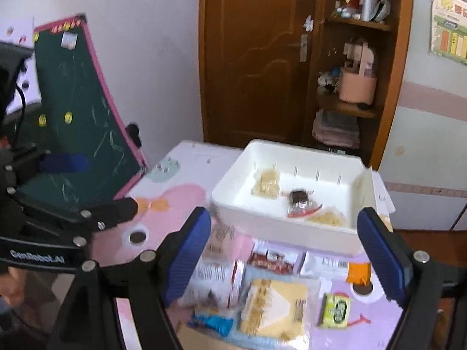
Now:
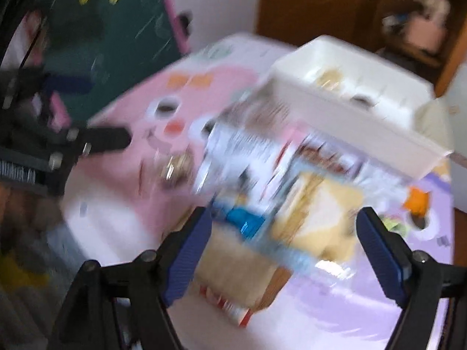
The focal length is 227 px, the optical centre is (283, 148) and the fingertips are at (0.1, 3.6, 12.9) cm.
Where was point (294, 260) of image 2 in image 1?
[262, 344]
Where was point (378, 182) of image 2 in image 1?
[319, 269]
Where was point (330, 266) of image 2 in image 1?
[290, 343]
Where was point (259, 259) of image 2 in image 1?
[236, 348]
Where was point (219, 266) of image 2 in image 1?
out of view
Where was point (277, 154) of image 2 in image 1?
[231, 272]
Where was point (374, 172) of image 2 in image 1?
[315, 261]
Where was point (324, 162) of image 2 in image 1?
[271, 265]
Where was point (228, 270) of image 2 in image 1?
out of view
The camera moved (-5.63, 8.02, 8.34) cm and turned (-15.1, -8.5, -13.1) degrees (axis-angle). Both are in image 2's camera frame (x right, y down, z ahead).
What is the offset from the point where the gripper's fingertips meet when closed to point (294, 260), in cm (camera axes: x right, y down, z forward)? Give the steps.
Same point in image 1: (262, 344)
Lens distortion: too large to triangulate
Depth by eye ≈ 22.1 cm
Right of the camera ≈ 1.1 cm
Down from the camera ≈ 11.9 cm
From the fingertips = (right, down, depth) - fingertips = (1.1, 11.9, 22.1) - (0.1, 3.6, 12.9) = (1.0, 8.3, 9.2) cm
Between the fingers? no
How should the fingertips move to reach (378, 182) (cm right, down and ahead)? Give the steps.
Same point in image 1: (319, 269)
Lens distortion: too large to triangulate
Depth by eye ≈ 30.0 cm
Right of the camera ≈ 13.3 cm
Down from the camera ≈ 4.7 cm
From the fingertips = (right, down, depth) - fingertips = (13.3, 4.7, 30.0) - (0.1, 3.6, 12.9) = (13.2, 1.1, 17.1) cm
Between the fingers? no
